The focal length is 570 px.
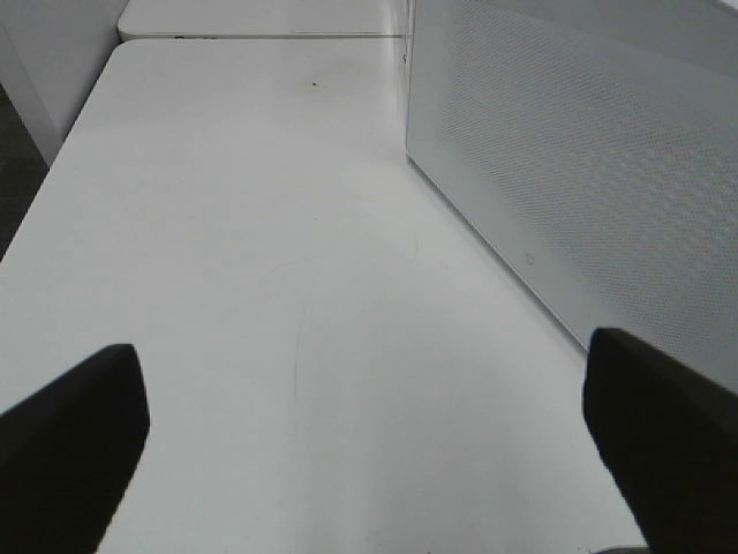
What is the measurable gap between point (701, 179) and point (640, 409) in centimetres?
20.7

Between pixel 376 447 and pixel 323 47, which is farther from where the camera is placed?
pixel 323 47

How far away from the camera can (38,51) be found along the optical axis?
54.0cm

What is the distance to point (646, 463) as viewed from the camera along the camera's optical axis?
10.1 cm

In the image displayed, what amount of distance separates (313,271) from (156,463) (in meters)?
0.179

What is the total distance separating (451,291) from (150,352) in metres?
0.232

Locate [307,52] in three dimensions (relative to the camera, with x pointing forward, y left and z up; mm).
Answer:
(683, 71, 238)

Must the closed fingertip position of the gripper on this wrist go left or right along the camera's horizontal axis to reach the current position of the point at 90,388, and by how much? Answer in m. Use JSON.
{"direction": "left", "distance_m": 0.048}

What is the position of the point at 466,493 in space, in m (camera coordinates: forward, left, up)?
(0.354, -0.061, -0.149)

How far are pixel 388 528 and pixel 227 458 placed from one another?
0.360ft

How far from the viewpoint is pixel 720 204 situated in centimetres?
26.3

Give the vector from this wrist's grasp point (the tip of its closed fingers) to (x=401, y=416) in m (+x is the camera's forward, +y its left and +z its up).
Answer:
(0.265, -0.024, -0.079)

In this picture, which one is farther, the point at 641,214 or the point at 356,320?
the point at 356,320

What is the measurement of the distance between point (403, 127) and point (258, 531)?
0.399 meters

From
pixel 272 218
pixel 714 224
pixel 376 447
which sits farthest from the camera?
pixel 272 218

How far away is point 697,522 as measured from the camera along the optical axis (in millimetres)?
87

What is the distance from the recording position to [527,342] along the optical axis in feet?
1.390

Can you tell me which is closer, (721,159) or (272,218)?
(721,159)

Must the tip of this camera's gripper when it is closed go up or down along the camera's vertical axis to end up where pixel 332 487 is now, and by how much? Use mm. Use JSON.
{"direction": "down", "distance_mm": 115}

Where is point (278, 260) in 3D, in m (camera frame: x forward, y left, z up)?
(0.474, 0.074, -0.007)

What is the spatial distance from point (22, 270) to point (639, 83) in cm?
46.2

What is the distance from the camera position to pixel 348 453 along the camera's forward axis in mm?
369

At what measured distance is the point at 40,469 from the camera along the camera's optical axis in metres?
0.086

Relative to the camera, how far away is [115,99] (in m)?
0.619

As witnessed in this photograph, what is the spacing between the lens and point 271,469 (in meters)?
0.363

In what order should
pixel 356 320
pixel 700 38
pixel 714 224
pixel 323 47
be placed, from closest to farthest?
1. pixel 700 38
2. pixel 714 224
3. pixel 356 320
4. pixel 323 47

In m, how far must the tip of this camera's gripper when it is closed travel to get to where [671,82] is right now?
0.226
